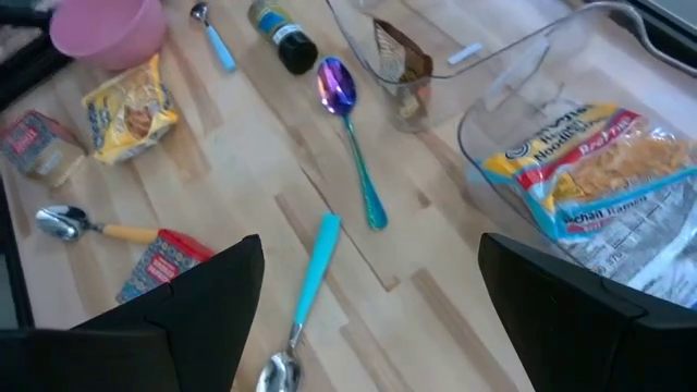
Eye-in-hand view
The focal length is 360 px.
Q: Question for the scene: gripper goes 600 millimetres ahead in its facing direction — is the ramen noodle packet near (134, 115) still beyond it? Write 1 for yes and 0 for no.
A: 0
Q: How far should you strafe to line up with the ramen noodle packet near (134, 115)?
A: Approximately 26.8 centimetres left.
